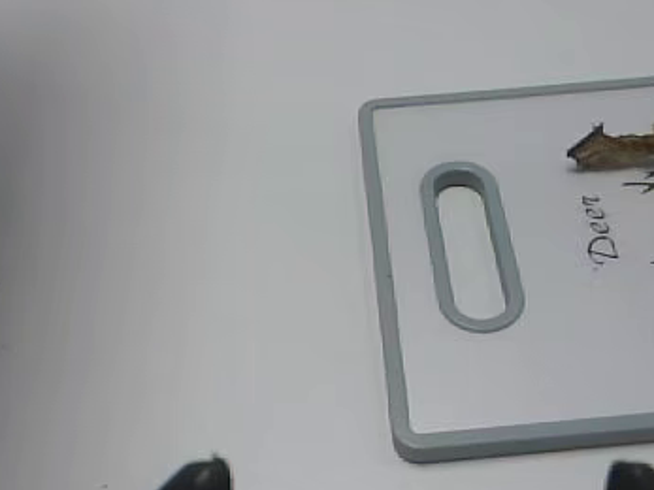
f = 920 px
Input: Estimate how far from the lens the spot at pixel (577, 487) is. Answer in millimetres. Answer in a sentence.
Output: It's 362mm away.
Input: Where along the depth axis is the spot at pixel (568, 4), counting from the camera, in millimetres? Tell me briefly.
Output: 583mm.
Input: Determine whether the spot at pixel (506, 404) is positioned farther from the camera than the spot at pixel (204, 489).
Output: Yep
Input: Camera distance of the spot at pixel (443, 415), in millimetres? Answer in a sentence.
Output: It's roughly 384mm from the lens.
